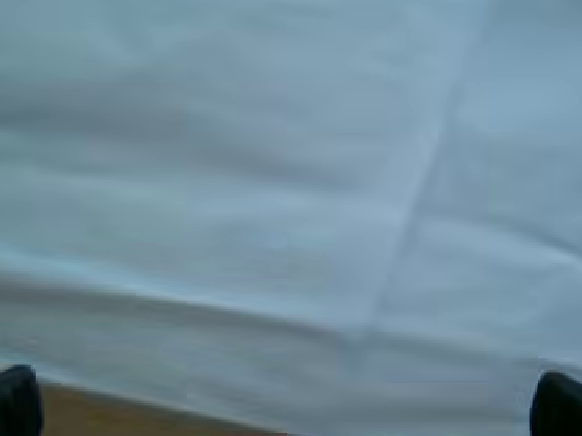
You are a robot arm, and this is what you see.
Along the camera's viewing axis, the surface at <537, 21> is 51.2 cm out.
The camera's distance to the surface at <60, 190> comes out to 57.0 cm.
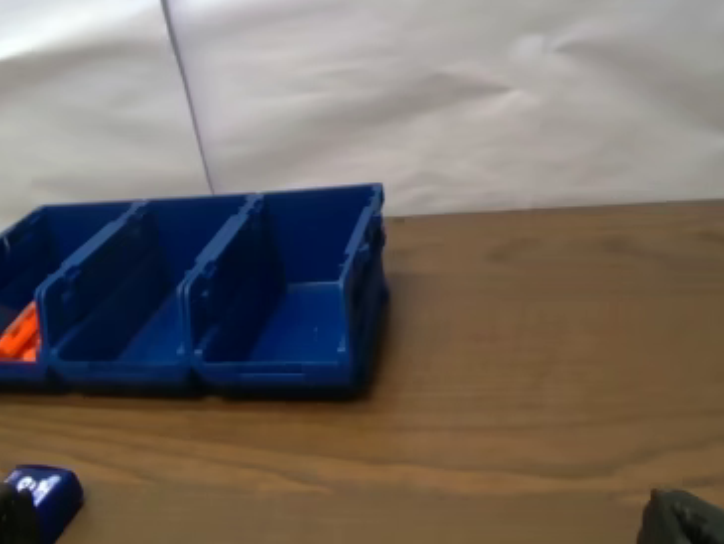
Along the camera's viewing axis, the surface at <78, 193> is 67.7 cm out.
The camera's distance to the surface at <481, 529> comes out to 30.0 cm.
